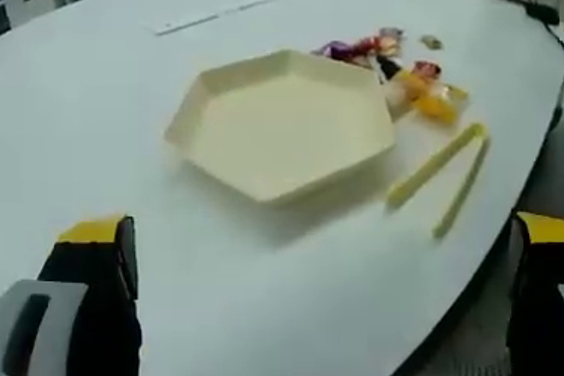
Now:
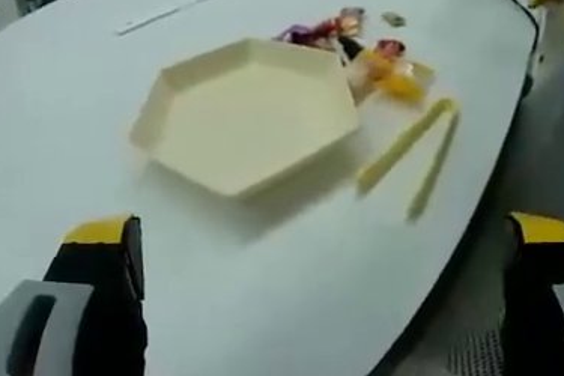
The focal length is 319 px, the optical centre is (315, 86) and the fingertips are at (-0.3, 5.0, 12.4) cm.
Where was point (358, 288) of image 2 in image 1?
[379, 302]
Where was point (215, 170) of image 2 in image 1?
[250, 175]
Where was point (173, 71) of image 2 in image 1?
[212, 75]
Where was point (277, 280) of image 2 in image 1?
[301, 287]
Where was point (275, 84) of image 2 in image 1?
[313, 97]
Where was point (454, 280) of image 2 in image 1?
[470, 305]
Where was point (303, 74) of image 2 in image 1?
[341, 89]
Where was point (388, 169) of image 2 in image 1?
[418, 188]
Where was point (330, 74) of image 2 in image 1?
[368, 91]
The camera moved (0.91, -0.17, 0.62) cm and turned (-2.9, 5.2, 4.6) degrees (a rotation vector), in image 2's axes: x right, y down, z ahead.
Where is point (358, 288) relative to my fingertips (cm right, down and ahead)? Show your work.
In image 1: (379, 302)
Lens distortion: too large to triangulate
Depth by eye ≈ 17.3 cm
Right of the camera ≈ 2.8 cm
Down from the camera ≈ 12.9 cm
Offset = (right, down, depth) - fingertips = (2.8, 12.9, 17.3) - (-0.3, 5.0, 12.4) = (3.1, 7.9, 4.9) cm
Between the fingers? no
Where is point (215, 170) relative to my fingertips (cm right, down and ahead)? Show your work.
In image 1: (250, 175)
Lens distortion: too large to triangulate
Depth by eye ≈ 24.7 cm
Right of the camera ≈ -8.2 cm
Down from the camera ≈ 7.0 cm
Offset = (right, down, depth) - fingertips = (-8.2, 7.0, 24.7) - (-0.3, 5.0, 12.4) = (-7.9, 2.0, 12.3) cm
Between the fingers? no
